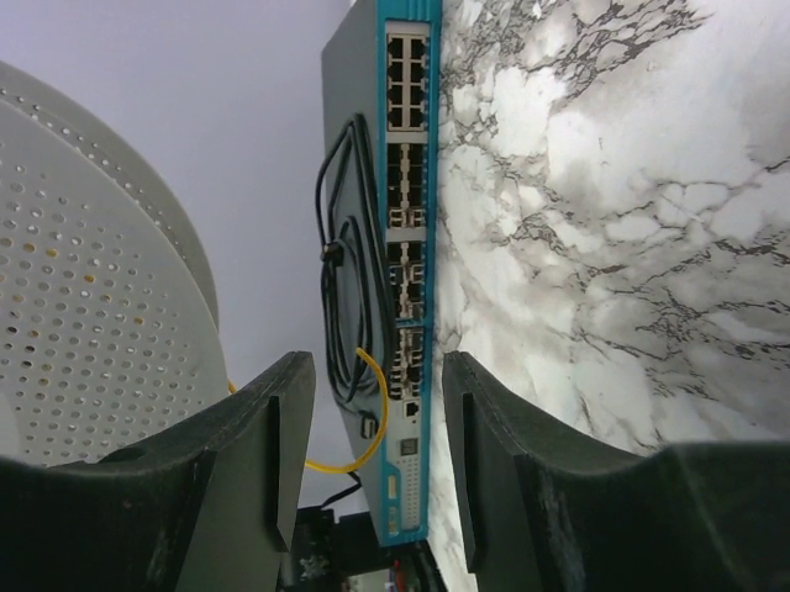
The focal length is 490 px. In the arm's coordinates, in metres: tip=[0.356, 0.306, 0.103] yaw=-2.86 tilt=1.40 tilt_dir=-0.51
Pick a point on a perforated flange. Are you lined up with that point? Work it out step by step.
Perforated flange: pixel (111, 354)
Where the gripper would land if lowered straight down: (378, 362)
Gap right in the picture ≈ -0.001 m
Gap up in the picture ≈ 0.007 m
Picture right, in the arm's axes = (cos(yaw), sin(yaw)) = (cos(-2.86), sin(-2.86)) = (-0.961, -0.278)
Picture up, in the arm's axes = (-sin(yaw), cos(yaw)) = (0.278, -0.961)
Move = gap right × picture right + gap up × picture up = -0.001 × (-0.961, -0.278) + 0.007 × (0.278, -0.961) = (0.003, -0.006) m
Goal = tip + move = (0.356, 0.306) + (0.003, -0.006) = (0.359, 0.300) m
Distance to move = √(0.003² + (-0.006)²) = 0.007 m
Lined up (within 0.02 m)? 0.007 < 0.02, so yes
